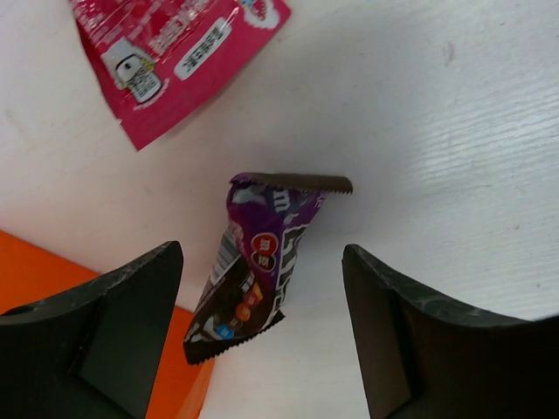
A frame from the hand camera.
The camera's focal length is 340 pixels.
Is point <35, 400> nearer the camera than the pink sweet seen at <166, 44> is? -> yes
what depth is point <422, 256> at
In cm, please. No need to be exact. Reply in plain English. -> Close to 17 cm.
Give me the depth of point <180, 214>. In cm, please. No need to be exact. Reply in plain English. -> It's 20 cm away.
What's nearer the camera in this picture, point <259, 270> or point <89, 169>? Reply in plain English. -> Point <259, 270> is the nearer one.
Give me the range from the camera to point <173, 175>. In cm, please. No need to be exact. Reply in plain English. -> About 19 cm from the camera.
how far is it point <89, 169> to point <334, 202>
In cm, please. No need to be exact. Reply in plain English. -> The distance is about 15 cm.
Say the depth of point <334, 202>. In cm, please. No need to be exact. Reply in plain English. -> Close to 17 cm.
